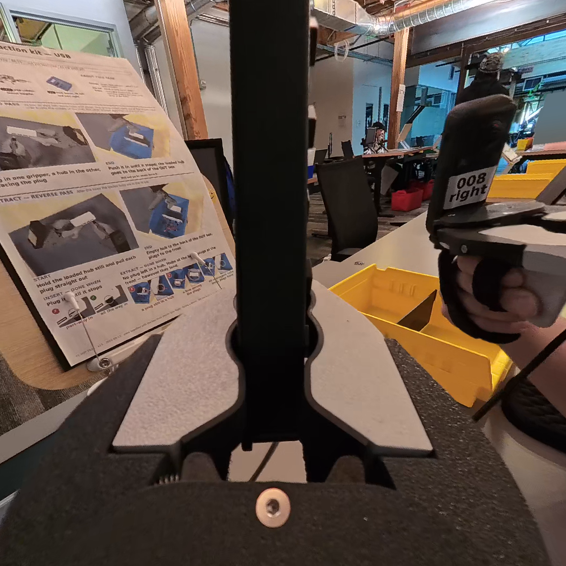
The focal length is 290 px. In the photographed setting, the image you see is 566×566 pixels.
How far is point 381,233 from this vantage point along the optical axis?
375.4 centimetres

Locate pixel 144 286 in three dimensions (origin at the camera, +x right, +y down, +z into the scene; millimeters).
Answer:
(-196, 6, 405)

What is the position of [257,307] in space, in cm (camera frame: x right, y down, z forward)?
(-0.8, 0.8, 8.7)

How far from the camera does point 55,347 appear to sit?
32.6cm

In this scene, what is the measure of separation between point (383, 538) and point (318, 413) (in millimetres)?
27

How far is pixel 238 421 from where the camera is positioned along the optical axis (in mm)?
70

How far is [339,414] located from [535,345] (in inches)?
13.03

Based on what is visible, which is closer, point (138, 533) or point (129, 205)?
point (138, 533)

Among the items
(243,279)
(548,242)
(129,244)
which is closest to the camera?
(243,279)

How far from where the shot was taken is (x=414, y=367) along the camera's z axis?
0.082 m

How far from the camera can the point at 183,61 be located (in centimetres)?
265.3

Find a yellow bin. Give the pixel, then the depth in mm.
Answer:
[418, 317], 542 mm

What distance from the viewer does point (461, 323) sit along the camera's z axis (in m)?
0.260

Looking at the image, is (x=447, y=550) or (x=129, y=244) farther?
(x=129, y=244)

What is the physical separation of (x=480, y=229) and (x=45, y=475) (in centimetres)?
26.8

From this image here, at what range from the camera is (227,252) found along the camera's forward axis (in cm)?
50.9

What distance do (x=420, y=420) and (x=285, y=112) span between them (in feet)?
0.278

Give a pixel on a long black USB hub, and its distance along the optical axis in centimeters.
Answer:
(268, 145), 8.2 centimeters

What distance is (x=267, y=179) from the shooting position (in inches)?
3.25
